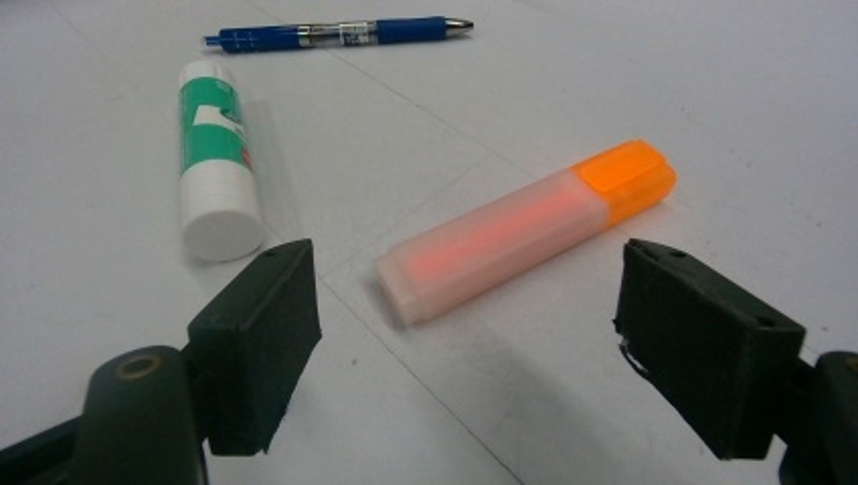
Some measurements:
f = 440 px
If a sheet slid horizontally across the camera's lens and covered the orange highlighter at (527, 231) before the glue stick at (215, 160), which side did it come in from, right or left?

Right

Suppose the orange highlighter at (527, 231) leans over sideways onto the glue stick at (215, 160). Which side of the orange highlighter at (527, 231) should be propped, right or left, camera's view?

Left

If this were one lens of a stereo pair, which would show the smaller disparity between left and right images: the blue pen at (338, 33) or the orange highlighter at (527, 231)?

The blue pen

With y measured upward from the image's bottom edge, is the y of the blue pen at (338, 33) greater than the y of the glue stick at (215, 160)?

Yes

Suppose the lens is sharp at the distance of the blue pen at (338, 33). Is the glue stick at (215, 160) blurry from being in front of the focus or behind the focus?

In front of the focus

